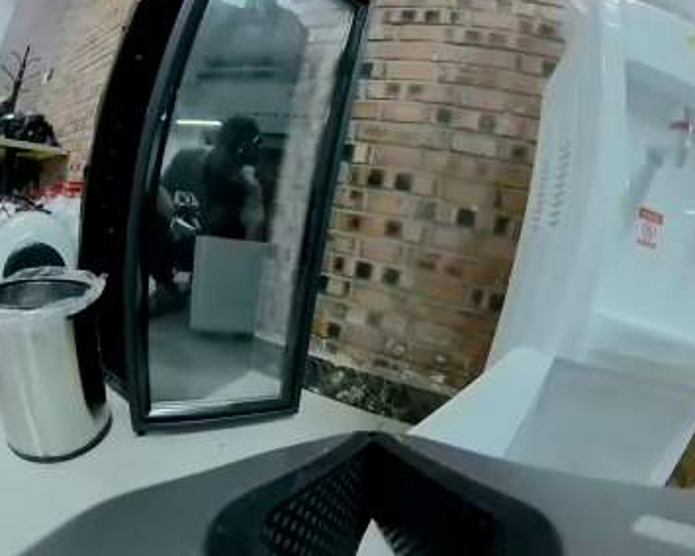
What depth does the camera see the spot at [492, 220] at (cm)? 64.2 centimeters
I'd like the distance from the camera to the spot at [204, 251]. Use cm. 54.1 centimeters
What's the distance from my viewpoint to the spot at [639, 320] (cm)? 24.2 centimeters
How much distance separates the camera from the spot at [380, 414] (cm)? 77.3 centimeters
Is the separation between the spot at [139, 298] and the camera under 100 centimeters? yep
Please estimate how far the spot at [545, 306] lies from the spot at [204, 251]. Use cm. 57.0 centimeters
